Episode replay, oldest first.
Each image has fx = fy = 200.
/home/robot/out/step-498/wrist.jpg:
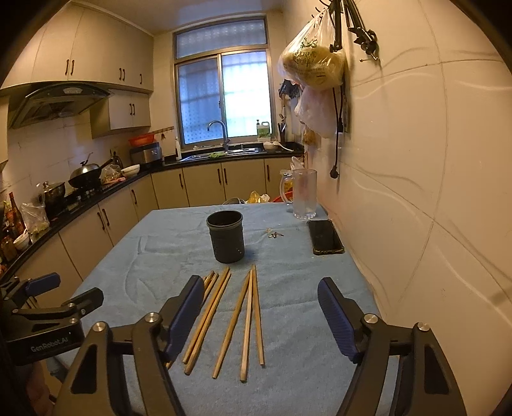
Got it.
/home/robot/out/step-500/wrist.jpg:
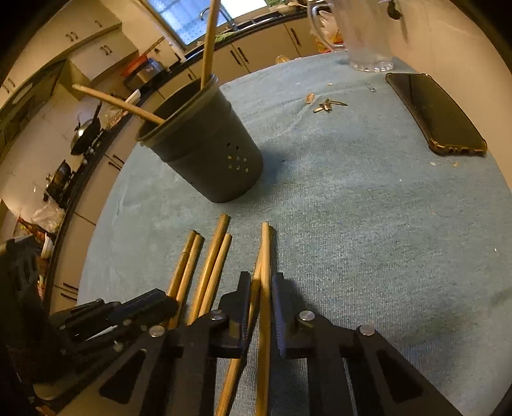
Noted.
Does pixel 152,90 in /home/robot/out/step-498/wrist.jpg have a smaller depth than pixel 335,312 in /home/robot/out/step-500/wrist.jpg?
no
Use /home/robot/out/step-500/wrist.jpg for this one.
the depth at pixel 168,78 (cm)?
105.4
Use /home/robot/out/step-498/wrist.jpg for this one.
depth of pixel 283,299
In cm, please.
34.2
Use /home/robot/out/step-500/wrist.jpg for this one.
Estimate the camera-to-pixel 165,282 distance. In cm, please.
17.6
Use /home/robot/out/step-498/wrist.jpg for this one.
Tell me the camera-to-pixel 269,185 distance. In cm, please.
165.7
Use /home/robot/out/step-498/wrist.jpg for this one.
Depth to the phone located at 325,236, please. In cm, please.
50.2
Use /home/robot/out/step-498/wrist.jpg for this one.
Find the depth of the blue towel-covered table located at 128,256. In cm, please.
47.3
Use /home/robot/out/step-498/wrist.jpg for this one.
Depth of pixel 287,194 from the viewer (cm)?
113.8
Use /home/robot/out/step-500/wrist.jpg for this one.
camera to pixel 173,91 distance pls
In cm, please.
116.4
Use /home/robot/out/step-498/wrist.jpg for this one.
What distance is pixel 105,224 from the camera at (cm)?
104.5
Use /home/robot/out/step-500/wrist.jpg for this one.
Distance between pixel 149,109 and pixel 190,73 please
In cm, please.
40.2
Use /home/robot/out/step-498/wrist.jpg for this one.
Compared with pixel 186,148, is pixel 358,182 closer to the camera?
yes
